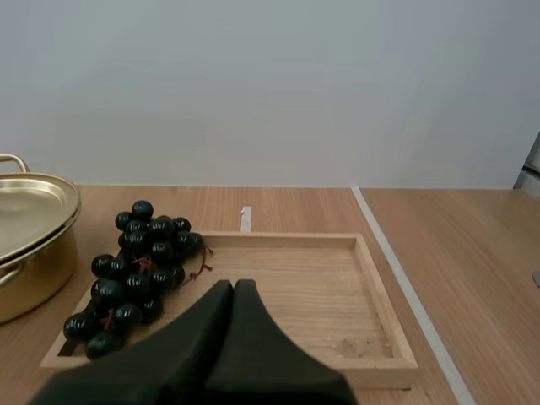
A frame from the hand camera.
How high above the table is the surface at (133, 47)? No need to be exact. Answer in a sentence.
Its height is 19 cm.
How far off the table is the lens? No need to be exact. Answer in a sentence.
The camera is at 24 cm.
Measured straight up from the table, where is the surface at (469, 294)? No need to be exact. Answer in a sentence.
Its height is 0 cm.
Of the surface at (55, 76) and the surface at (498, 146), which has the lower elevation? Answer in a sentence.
The surface at (498, 146) is lower.
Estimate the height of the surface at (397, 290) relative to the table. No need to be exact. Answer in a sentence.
It's 0 cm up.
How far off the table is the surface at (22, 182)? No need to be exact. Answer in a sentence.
It's 7 cm up.
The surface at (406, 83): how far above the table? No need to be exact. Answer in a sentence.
Its height is 15 cm.
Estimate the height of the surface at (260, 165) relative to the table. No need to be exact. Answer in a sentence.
It's 3 cm up.
